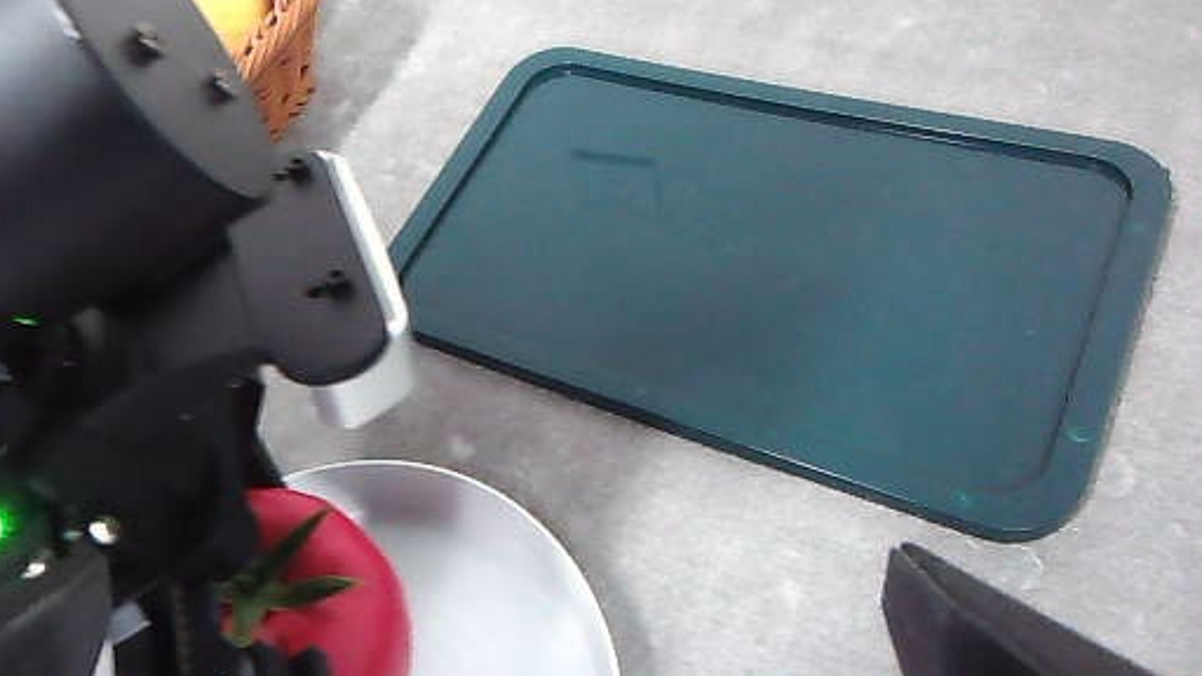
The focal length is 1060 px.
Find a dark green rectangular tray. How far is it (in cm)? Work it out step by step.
Pixel: (794, 271)
Edges: (452, 156), (1127, 364)
Span in the image = √((1127 - 452)² + (364 - 156)²) = 706 px
True span ≈ 26.7 cm
Distance from the camera = focal length × true span / span in the image = 1060 × 26.7 / 706 = 40.1 cm
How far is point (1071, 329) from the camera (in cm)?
34.9
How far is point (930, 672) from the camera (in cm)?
11.0
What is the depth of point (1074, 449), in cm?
32.4
